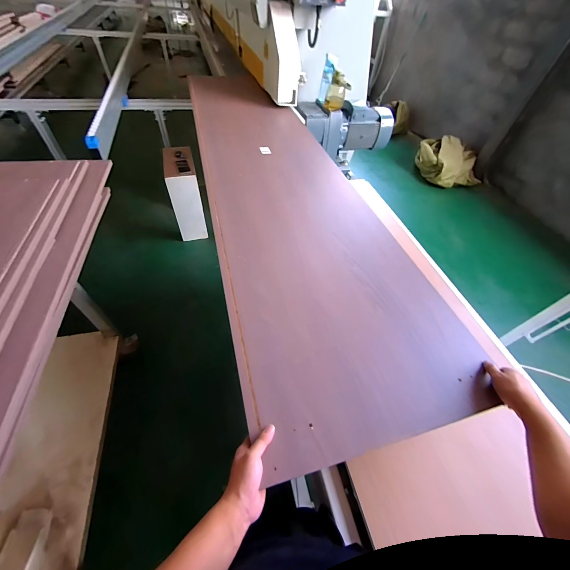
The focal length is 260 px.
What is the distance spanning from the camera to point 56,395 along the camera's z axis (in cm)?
125.3

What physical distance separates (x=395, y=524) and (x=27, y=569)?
1176 millimetres

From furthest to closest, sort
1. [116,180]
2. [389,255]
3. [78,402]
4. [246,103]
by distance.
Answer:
1. [116,180]
2. [246,103]
3. [78,402]
4. [389,255]

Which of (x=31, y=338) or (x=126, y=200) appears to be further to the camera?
(x=126, y=200)

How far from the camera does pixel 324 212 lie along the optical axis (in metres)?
0.902

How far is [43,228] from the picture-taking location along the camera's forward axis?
0.744 m

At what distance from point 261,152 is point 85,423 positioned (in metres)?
1.477

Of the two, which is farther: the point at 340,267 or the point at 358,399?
the point at 340,267

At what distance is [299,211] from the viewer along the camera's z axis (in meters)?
0.899

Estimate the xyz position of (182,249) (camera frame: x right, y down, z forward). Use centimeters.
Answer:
(-81.7, -27.9, 209.8)

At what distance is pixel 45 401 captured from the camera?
1224 mm

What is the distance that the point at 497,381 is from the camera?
20.76 inches

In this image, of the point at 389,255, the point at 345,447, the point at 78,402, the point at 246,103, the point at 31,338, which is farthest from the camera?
the point at 246,103

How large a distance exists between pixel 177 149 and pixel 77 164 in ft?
3.325

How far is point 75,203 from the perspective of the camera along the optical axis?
0.872 meters

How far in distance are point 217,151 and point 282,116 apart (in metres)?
0.599

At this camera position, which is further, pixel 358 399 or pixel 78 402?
pixel 78 402

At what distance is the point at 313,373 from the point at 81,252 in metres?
0.845

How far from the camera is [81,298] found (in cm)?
118.8

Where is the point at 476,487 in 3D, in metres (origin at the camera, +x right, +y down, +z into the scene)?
(0.405, 0.428, 0.557)

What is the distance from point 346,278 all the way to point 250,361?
0.343 m

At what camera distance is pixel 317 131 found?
5.211 feet

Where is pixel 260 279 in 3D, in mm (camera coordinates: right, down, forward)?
(-66, -15, 695)
